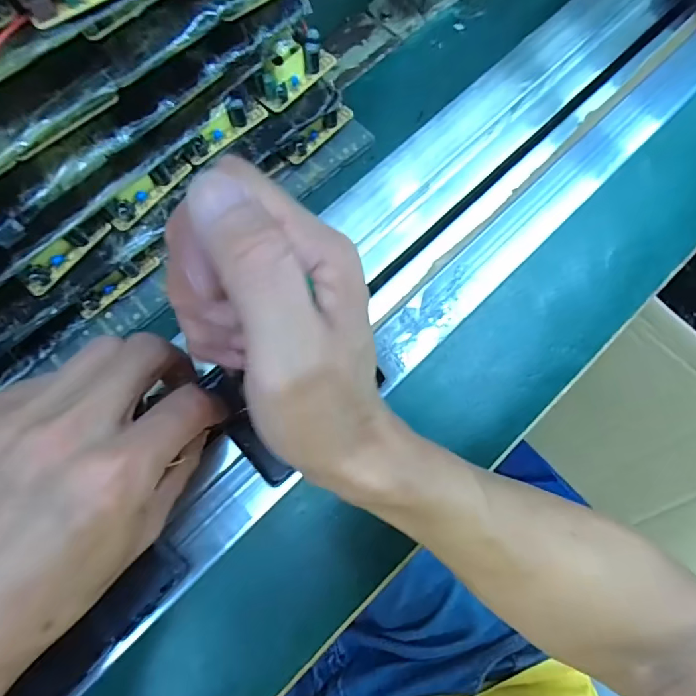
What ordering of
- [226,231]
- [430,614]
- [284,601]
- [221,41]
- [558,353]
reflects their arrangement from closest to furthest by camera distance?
[226,231] < [221,41] < [284,601] < [558,353] < [430,614]

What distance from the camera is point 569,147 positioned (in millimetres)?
312

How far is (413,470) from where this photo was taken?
189 mm

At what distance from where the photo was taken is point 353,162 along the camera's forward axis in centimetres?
35.9

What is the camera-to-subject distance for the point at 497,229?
0.979 feet

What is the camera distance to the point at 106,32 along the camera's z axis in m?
0.23

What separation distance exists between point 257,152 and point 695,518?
1.667 ft

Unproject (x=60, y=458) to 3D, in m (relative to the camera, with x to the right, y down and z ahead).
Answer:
(-0.101, 0.039, 0.160)

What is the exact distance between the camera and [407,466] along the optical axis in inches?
7.43

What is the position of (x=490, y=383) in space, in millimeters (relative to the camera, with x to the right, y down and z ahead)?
(102, 25, 328)

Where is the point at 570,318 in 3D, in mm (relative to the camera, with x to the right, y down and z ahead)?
(168, -22, 345)

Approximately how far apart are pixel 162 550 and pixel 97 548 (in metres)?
0.09

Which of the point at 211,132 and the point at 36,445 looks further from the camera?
the point at 211,132

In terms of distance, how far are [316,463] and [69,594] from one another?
0.330 ft

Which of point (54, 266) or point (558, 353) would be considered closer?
point (54, 266)

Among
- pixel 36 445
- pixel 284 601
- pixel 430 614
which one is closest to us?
pixel 36 445

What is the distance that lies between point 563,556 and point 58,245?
1.109ft

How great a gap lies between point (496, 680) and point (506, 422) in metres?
0.22

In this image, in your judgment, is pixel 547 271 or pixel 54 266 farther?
pixel 547 271

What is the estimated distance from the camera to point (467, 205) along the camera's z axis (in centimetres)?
30.4

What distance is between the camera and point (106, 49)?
235 millimetres

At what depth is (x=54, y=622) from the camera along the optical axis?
0.17 m

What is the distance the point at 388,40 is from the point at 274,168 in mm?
168
